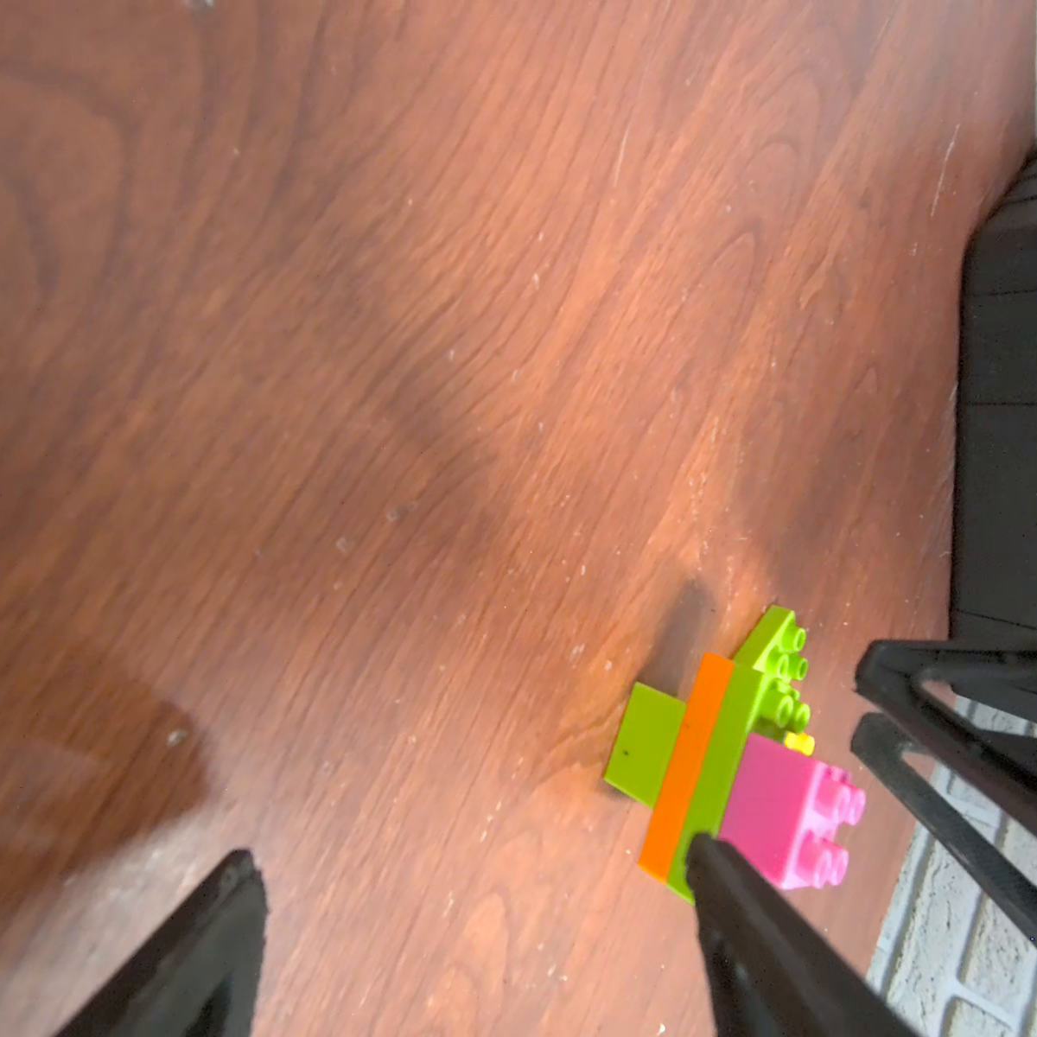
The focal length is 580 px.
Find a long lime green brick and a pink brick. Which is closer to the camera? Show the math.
Long lime green brick: at (649, 728), depth ≈ 18.3 cm
Pink brick: at (793, 797), depth ≈ 15.2 cm
Comparison: 15.2 < 18.3
Closer to the camera: pink brick
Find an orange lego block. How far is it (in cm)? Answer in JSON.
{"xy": [707, 696], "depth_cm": 17.4}
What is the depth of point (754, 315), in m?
0.204
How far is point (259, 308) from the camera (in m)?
0.099
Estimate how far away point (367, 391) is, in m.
0.114
